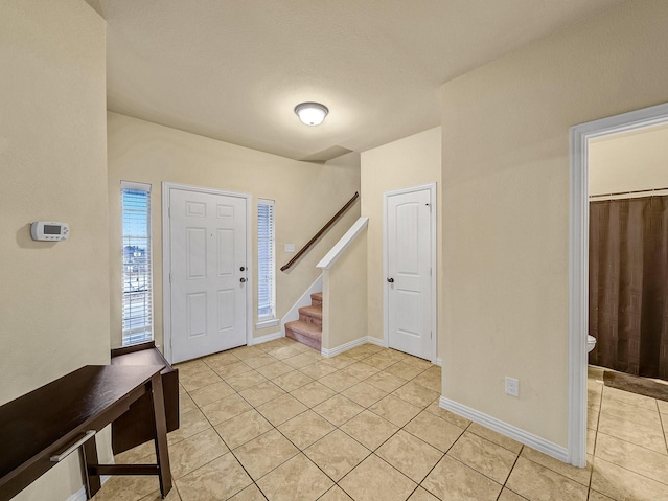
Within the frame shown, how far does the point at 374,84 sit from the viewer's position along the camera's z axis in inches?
87.7

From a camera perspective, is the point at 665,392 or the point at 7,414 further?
the point at 665,392

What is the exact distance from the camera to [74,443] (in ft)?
3.03

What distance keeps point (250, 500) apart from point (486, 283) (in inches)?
78.3

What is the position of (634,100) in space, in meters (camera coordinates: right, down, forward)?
(1.62, -0.81, 1.47)

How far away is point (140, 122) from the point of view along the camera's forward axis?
2.81m

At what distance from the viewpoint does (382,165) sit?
3545 mm

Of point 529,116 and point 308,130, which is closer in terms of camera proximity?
point 529,116

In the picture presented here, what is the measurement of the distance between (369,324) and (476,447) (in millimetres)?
2021

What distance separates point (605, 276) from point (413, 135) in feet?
8.23

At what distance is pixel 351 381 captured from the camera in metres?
2.70

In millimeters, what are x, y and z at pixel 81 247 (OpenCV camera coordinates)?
(-1363, -17, 1461)

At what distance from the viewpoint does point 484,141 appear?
1996mm

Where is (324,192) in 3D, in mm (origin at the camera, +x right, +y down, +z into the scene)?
(-156, -969, 4566)

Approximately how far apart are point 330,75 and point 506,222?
5.61ft

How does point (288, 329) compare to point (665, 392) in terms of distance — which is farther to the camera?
point (288, 329)

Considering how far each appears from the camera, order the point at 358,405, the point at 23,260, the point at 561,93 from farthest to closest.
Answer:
the point at 358,405
the point at 561,93
the point at 23,260

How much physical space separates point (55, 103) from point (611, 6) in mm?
2976

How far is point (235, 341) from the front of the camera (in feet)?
11.7

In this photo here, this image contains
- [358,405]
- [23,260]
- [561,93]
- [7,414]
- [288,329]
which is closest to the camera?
[7,414]

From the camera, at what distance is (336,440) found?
6.17ft

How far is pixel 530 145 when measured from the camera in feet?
5.88

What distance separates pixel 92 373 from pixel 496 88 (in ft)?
9.83
